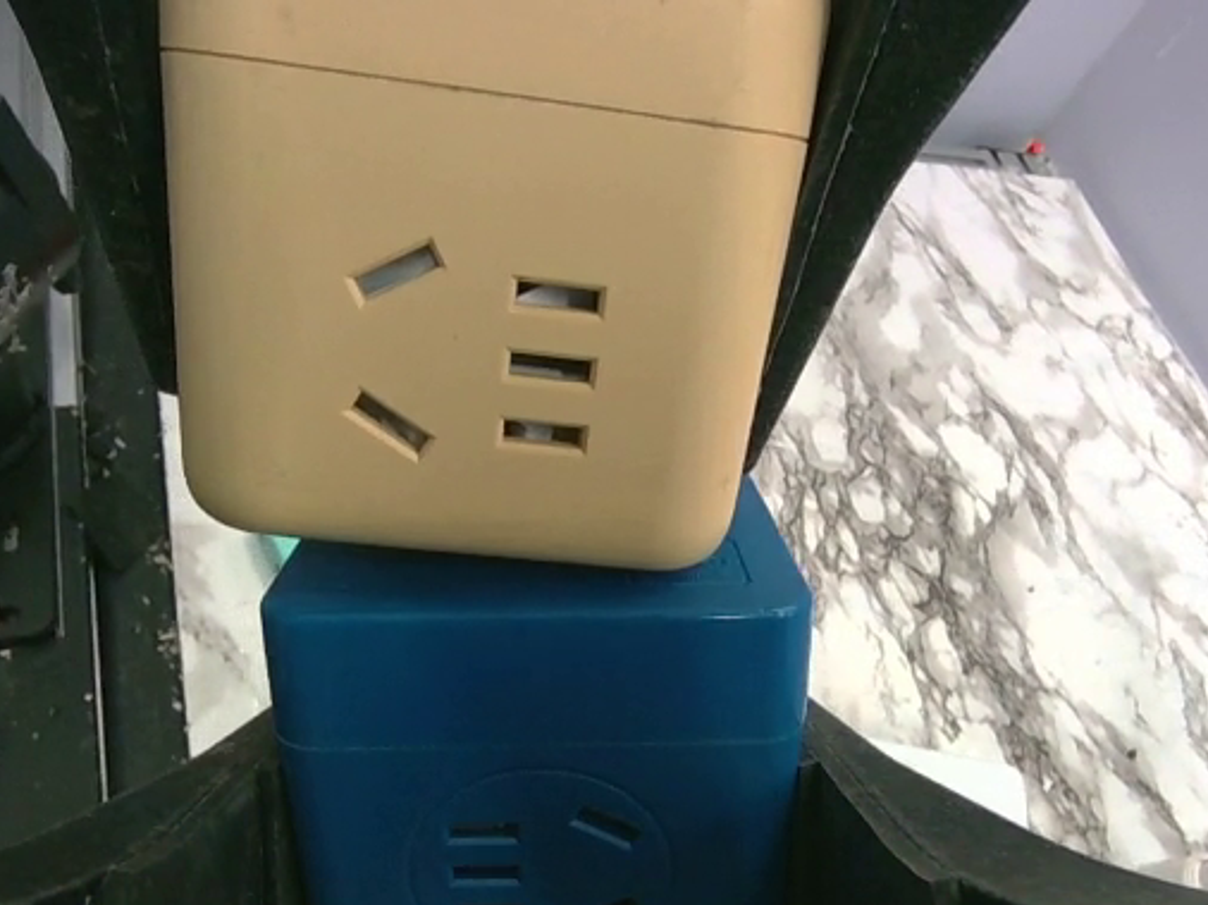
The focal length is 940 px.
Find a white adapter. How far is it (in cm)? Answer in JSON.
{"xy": [483, 228], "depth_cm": 8.0}
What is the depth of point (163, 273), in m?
0.09
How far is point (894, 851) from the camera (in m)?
0.08
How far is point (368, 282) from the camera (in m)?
0.08
